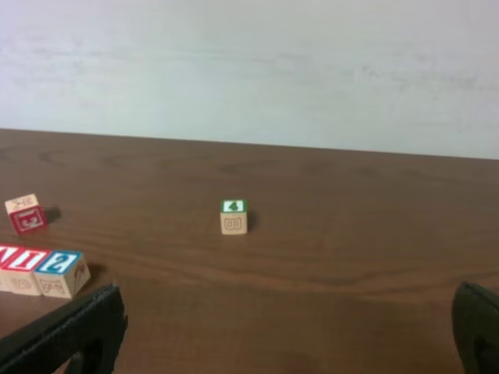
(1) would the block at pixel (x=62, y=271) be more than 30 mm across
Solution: yes
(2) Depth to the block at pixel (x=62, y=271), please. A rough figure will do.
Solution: 0.29 m
